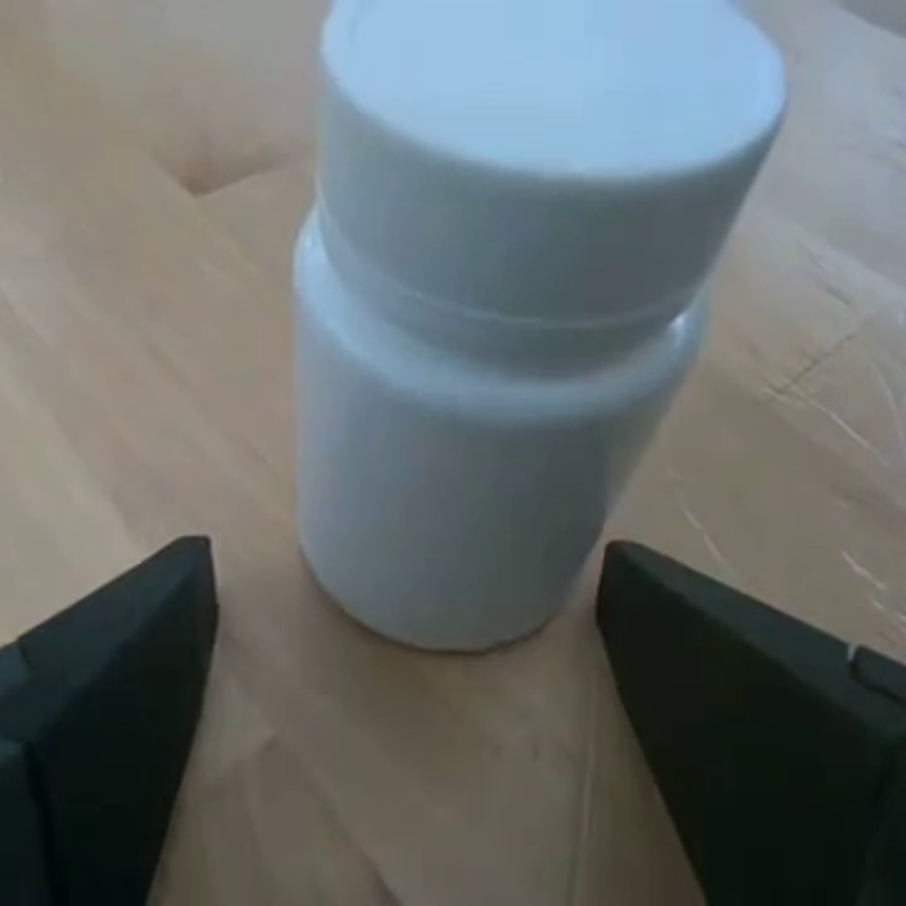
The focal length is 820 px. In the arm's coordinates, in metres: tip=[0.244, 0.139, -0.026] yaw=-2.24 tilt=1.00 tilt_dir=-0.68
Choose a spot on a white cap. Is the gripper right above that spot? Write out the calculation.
White cap: at (547, 127)
Going straight down, the gripper lands at: (419, 598)
Error right in the image ≈ 0.003 m
Error up in the image ≈ 0.003 m
Image right, in the arm's axes = (cos(yaw), sin(yaw)) = (cos(-2.24), sin(-2.24)) = (-0.620, -0.784)
Image up, in the arm's axes = (-sin(yaw), cos(yaw)) = (0.784, -0.620)
Move = error right × image right + error up × image up = 0.003 × (-0.620, -0.784) + 0.003 × (0.784, -0.620) = (0.000, -0.004) m
Target = tip + move = (0.244, 0.139) + (0.000, -0.004) = (0.244, 0.135) m
Length of the move = √(0.000² + (-0.004)²) = 0.004 m
Lined up (within 0.02 m)? 0.004 < 0.02, so yes
